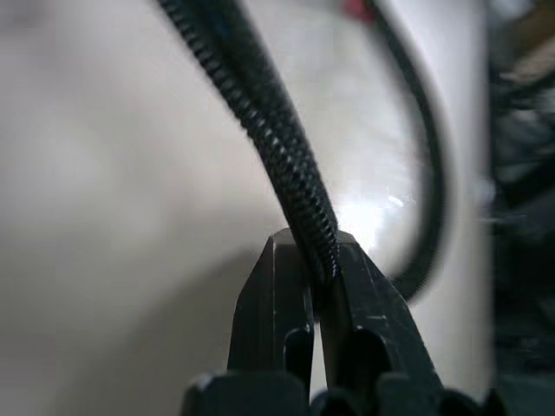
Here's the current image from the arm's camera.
In terms of distance to the camera, which is greater: point x=333, y=250 or point x=176, y=286? Use a full sentence.
=> Of the pair point x=333, y=250 and point x=176, y=286, the one farther out is point x=176, y=286.
In this image, which is closer: point x=381, y=292 or point x=350, y=44? Use a full sentence.
=> Comparing point x=381, y=292 with point x=350, y=44, the nearer to the camera is point x=381, y=292.
Depth of point x=359, y=292 from the viewer (inches)? Use a full sentence.
=> Relative to the camera, point x=359, y=292 sits at a depth of 2.6 inches.
What's the z-distance of point x=202, y=185 from the camera (inches)? Use a full sentence.
=> The estimated depth of point x=202, y=185 from the camera is 3.9 inches.
How far away does point x=355, y=258 sit from the point where this was shot (inches)? Use a full sentence.
=> Point x=355, y=258 lies at roughly 2.9 inches from the camera.
